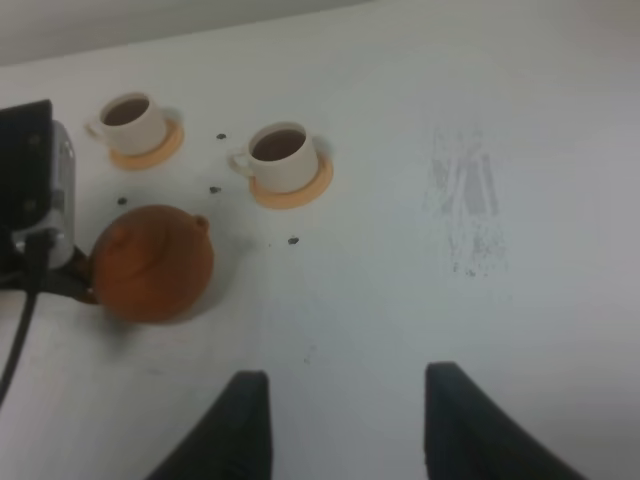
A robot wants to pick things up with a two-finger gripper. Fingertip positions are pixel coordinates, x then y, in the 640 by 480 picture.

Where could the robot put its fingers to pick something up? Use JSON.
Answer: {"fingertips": [[97, 153], [170, 119]]}

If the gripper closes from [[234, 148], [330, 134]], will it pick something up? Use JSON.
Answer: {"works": false, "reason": "slips"}

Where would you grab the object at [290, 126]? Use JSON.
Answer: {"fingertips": [[228, 180], [329, 157]]}

